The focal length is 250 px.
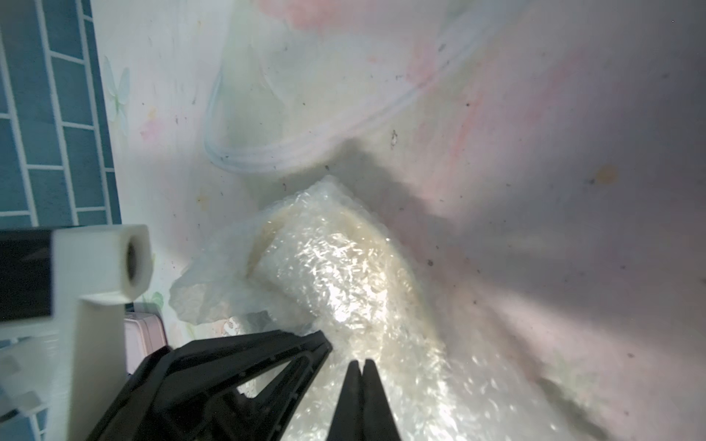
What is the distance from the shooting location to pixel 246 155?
0.197m

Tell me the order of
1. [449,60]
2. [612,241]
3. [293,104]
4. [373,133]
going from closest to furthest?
[612,241], [449,60], [373,133], [293,104]

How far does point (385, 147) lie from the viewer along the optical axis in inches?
5.13

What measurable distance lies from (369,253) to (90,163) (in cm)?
54.2

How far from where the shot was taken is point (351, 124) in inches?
5.51

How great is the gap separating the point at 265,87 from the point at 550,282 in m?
0.196

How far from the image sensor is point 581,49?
0.282 ft

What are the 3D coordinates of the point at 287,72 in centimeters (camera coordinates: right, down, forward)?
(-4.2, -9.3, 16.2)

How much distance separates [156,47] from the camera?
26.1cm

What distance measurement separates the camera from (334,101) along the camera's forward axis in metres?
0.144

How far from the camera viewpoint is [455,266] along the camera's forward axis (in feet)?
0.386

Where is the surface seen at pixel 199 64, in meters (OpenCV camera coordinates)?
(-0.136, -0.132, 0.219)

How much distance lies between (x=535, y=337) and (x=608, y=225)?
4.9cm

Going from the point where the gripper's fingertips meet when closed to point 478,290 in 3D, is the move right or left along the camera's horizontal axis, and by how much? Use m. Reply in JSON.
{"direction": "right", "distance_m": 0.053}

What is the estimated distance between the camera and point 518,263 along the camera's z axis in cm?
10.4

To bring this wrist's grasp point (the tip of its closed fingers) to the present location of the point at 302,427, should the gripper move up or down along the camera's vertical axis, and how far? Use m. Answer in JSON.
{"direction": "down", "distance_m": 0.064}

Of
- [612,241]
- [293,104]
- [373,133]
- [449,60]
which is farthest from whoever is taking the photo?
[293,104]

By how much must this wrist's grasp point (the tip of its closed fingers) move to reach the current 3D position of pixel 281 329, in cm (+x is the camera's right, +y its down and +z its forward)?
(-4.3, 0.2, 3.8)

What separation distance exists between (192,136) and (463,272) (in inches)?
10.37

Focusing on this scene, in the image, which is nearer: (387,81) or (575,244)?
(575,244)

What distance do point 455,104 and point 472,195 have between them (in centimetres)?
3.8

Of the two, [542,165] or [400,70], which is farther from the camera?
[400,70]

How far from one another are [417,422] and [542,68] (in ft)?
0.522

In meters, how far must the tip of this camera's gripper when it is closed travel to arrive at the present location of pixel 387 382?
0.050

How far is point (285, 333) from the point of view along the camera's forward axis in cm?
13.3

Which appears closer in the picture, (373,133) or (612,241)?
(612,241)

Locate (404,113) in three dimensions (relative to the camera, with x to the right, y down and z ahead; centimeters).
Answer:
(2.6, -5.1, 12.3)
